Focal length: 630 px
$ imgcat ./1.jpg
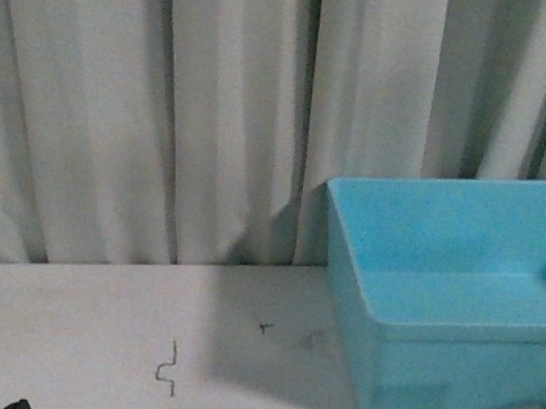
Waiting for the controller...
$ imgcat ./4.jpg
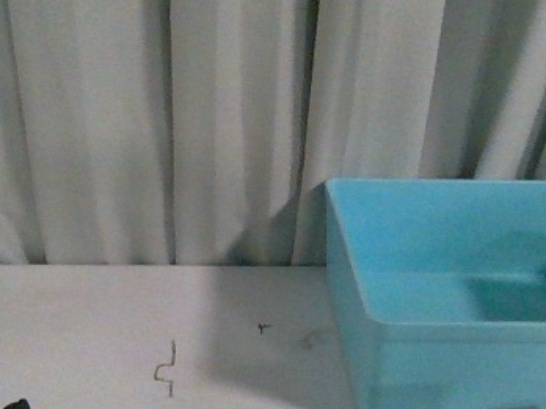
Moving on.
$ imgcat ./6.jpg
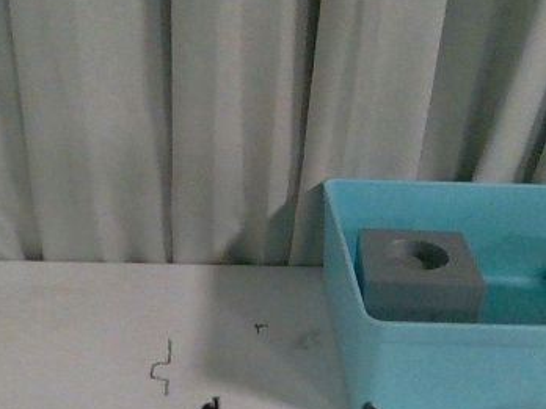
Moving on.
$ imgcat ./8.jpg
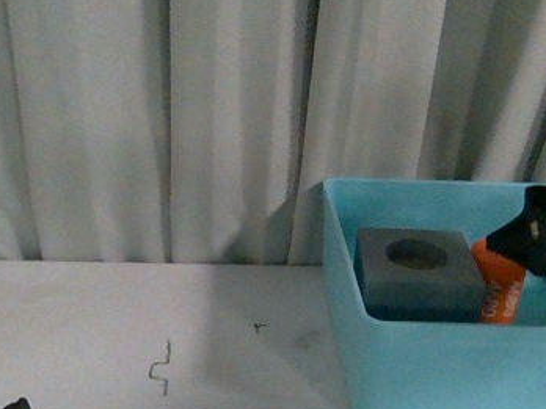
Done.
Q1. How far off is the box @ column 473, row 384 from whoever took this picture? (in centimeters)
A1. 42.7 centimeters.

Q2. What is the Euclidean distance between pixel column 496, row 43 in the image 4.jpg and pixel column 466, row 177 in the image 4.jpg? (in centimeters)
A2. 12.8 centimeters.

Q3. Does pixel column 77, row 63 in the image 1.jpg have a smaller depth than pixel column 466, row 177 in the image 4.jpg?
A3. Yes.

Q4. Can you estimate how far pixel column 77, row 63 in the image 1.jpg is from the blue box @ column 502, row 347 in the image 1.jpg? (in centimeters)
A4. 39.7 centimeters.

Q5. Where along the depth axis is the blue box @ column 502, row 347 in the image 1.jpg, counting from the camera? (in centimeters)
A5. 40.7 centimeters.

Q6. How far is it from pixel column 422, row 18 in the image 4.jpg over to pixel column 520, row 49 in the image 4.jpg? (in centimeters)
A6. 9.7 centimeters.

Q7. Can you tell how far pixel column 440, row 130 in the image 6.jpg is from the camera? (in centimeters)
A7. 61.2 centimeters.

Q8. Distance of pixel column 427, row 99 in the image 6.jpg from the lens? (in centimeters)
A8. 58.1 centimeters.

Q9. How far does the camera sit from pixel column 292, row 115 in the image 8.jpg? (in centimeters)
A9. 57.7 centimeters.

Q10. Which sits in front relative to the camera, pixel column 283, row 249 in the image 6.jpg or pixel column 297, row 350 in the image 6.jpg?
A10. Pixel column 297, row 350 in the image 6.jpg.

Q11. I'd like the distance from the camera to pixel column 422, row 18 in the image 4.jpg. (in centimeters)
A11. 54.0 centimeters.

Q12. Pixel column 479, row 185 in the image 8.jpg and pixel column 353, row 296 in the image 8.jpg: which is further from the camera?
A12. Pixel column 479, row 185 in the image 8.jpg.

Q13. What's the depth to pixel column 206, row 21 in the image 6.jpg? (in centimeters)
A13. 52.2 centimeters.

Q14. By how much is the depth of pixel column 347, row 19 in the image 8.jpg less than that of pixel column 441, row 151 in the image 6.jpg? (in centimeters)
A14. 9.8 centimeters.

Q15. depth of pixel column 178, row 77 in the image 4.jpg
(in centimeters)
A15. 54.5 centimeters.

